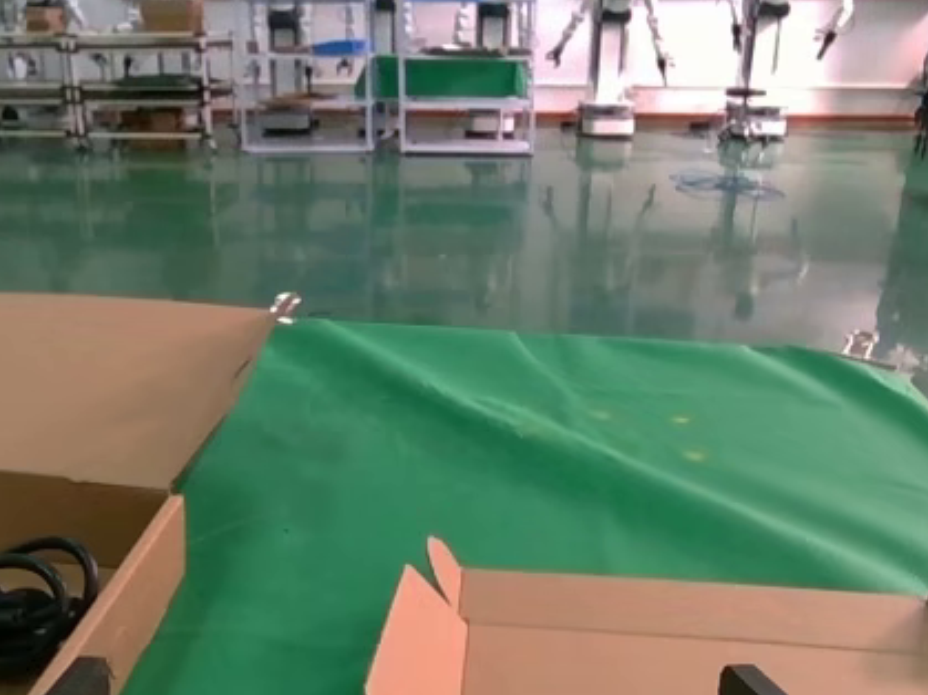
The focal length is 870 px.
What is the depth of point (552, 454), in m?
0.586
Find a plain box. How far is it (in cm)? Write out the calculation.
Pixel: (167, 14)
Endpoints: (140, 16), (202, 16)
Apparent size = 202 − 140 = 62 px
Physical size ≈ 38.6 cm
Distance = focal length × physical size ÷ apparent size = 870 × 38.6 ÷ 62 = 541.6 cm
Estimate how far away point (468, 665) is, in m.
0.412
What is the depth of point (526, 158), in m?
5.265
